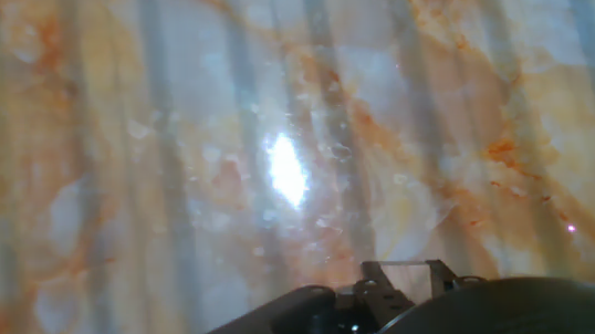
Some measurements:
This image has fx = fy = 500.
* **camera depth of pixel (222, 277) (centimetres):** 25.6
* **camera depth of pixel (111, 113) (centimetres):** 27.3
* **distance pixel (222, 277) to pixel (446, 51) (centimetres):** 16.4
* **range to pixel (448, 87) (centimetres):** 25.5
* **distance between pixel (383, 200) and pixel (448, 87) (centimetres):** 6.8
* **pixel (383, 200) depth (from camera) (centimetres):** 25.2
